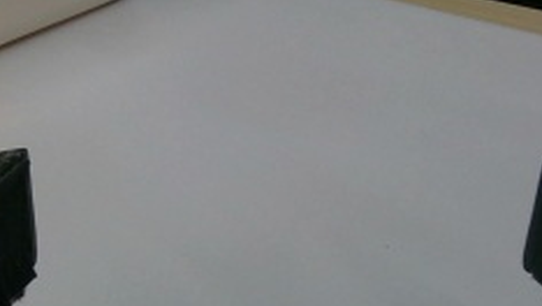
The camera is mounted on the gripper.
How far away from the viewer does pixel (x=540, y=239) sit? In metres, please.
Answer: Approximately 0.085 metres
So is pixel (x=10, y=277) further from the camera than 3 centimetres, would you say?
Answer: Yes
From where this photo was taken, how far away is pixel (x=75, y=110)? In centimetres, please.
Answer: Approximately 31.5 centimetres
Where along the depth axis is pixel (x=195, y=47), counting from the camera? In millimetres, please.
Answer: Approximately 375 millimetres
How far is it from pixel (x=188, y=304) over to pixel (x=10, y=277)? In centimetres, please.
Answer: Approximately 14.5 centimetres
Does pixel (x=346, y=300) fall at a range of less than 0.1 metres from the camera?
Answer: No
